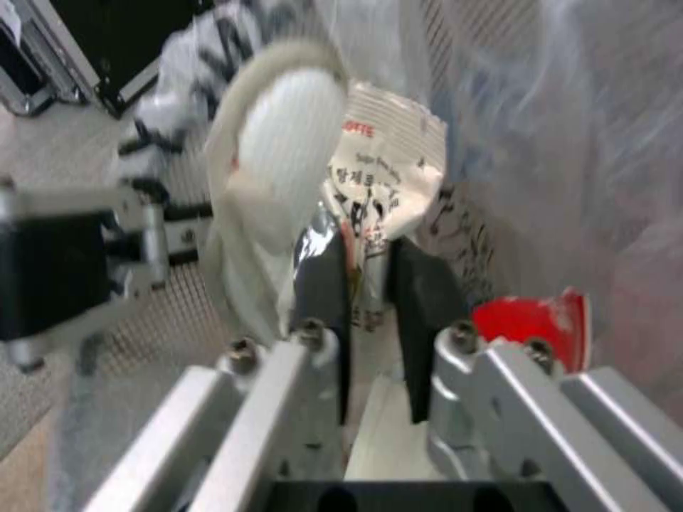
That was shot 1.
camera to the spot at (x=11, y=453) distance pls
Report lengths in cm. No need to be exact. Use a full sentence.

From the lens, the spot at (x=11, y=453) is about 54 cm away.

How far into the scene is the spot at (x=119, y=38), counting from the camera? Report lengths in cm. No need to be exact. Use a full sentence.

The spot at (x=119, y=38) appears at a camera distance of 102 cm.

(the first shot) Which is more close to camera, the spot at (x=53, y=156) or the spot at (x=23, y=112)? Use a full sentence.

Depth-wise, of the spot at (x=53, y=156) and the spot at (x=23, y=112), the nearer is the spot at (x=53, y=156).

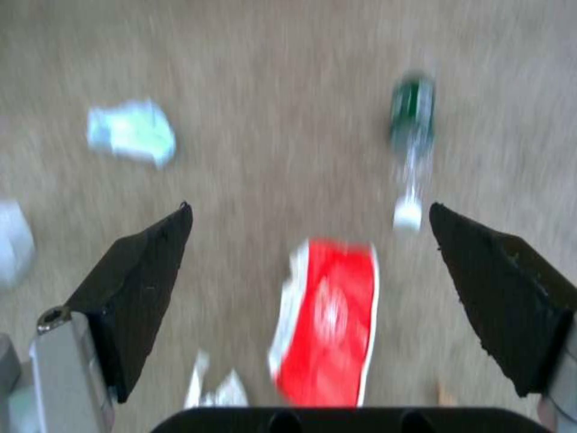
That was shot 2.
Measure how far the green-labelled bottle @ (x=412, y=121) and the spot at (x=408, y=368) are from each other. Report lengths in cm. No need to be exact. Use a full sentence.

As the crow flies, the green-labelled bottle @ (x=412, y=121) to the spot at (x=408, y=368) is 22 cm.

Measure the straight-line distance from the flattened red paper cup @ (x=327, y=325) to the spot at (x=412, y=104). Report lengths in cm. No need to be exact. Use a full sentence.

A string stretched from the flattened red paper cup @ (x=327, y=325) to the spot at (x=412, y=104) would measure 23 cm.

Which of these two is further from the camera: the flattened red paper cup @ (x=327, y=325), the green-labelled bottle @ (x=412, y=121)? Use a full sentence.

Between the green-labelled bottle @ (x=412, y=121) and the flattened red paper cup @ (x=327, y=325), the one that lies farther from the camera is the green-labelled bottle.

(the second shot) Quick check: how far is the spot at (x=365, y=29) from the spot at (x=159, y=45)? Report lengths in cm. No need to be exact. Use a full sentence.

distance from the spot at (x=365, y=29) to the spot at (x=159, y=45) is roughly 34 cm

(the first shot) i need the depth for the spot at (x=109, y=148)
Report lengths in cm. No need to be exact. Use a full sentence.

The picture puts the spot at (x=109, y=148) at a depth of 99 cm.

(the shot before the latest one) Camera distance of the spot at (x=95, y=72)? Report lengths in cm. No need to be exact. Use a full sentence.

In camera coordinates, the spot at (x=95, y=72) has a depth of 100 cm.

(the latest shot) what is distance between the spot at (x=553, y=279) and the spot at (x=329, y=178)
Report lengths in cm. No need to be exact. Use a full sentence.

Between the spot at (x=553, y=279) and the spot at (x=329, y=178), the distance is 31 cm.

